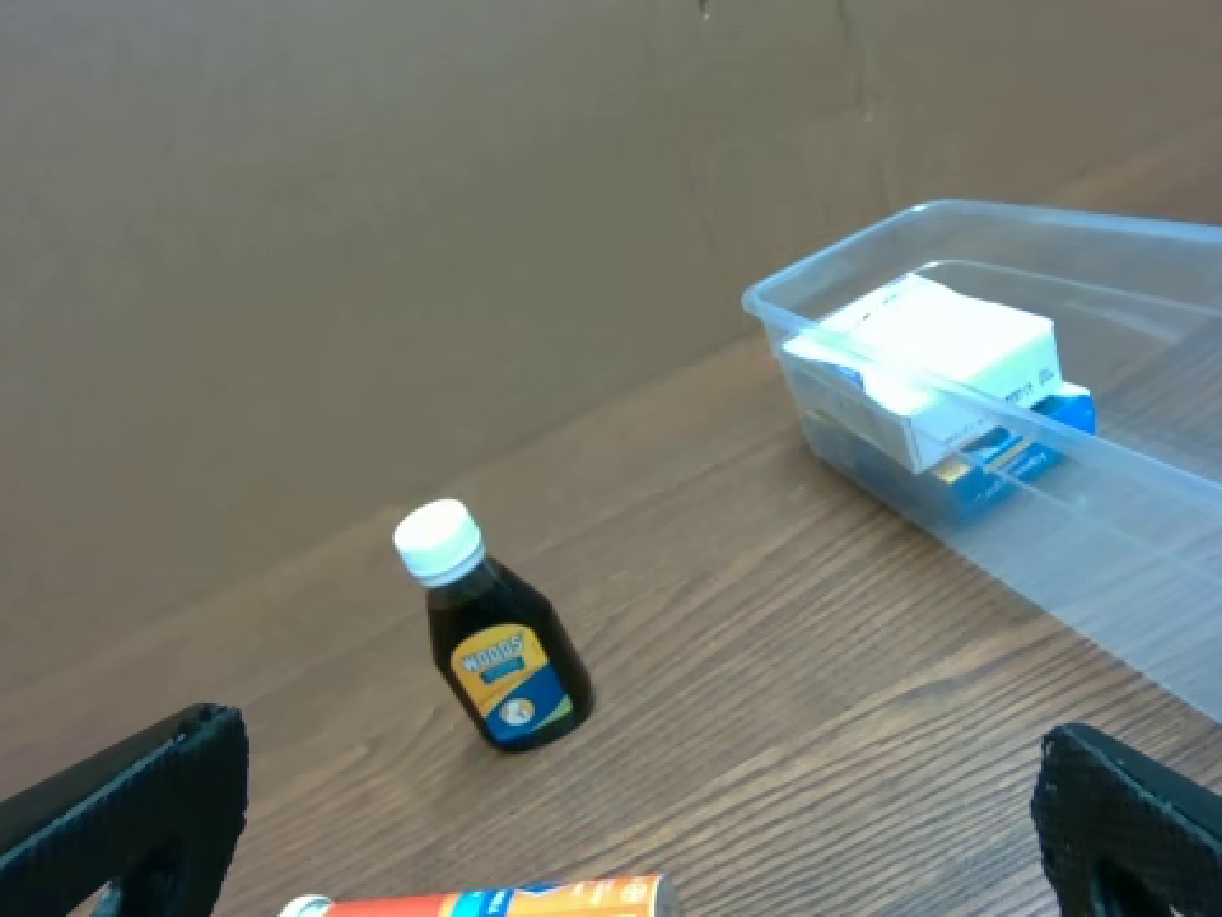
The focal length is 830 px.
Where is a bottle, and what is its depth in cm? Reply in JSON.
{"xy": [510, 663], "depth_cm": 32.6}
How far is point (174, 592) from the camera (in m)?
0.591
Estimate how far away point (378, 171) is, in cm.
52.5
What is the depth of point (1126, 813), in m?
0.078
